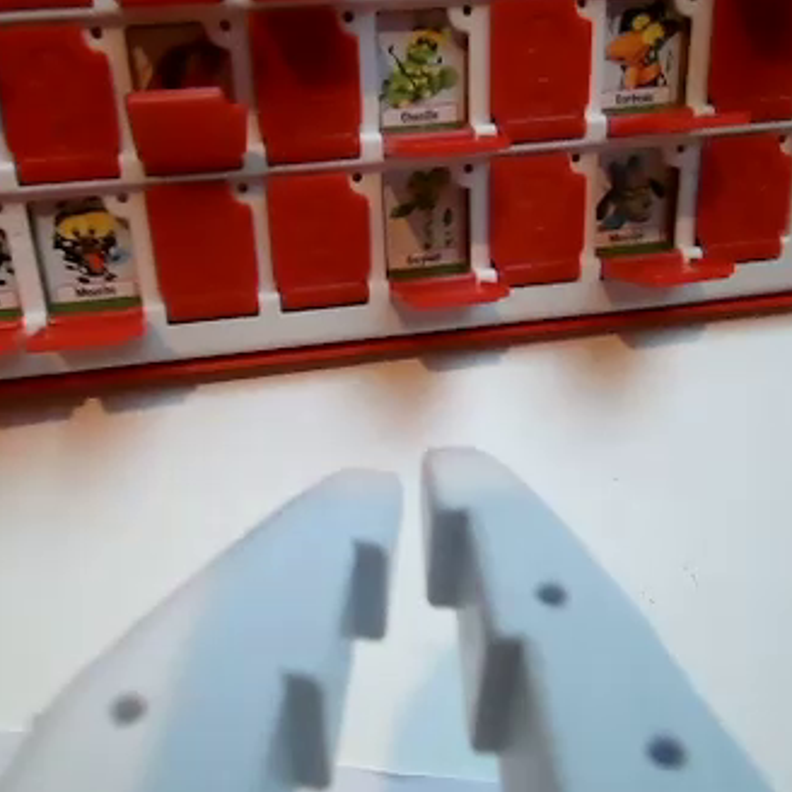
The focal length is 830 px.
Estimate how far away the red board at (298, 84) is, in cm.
21.4
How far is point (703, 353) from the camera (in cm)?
25.6
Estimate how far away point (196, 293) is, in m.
0.227
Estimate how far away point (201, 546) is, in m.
0.221
